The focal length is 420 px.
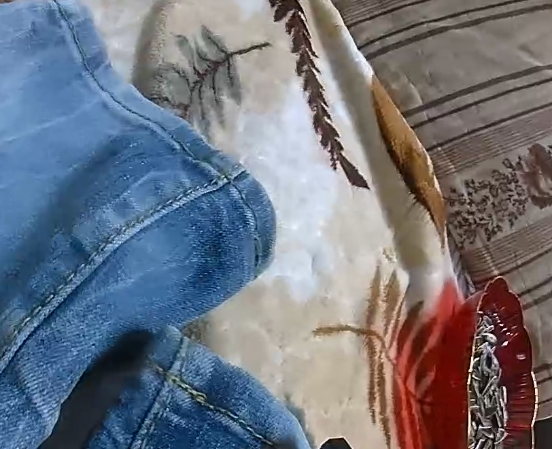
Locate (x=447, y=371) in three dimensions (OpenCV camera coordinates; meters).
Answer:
(0.113, 0.084, 0.239)

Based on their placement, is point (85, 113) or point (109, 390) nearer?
point (109, 390)

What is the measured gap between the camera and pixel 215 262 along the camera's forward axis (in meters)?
0.12

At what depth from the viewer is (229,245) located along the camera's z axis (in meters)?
0.12

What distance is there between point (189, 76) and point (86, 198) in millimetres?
117

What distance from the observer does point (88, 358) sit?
84 mm

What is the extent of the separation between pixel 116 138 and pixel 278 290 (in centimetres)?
10.2

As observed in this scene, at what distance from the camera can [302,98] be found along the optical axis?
0.837 feet

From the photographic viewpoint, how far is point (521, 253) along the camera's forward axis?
34.1 cm

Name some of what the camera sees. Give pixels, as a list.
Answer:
- striped pillow (504,90)

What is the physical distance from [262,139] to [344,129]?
0.08 meters

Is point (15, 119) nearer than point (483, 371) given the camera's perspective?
Yes

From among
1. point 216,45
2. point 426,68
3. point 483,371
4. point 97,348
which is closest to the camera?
point 97,348

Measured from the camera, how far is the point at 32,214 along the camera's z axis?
3.59 inches

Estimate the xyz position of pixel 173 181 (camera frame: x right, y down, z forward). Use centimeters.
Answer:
(-2.8, -1.2, 11.5)

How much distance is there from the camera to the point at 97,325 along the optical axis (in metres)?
0.09

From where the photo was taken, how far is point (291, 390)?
17.5 centimetres

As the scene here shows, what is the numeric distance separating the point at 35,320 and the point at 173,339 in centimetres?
3.8
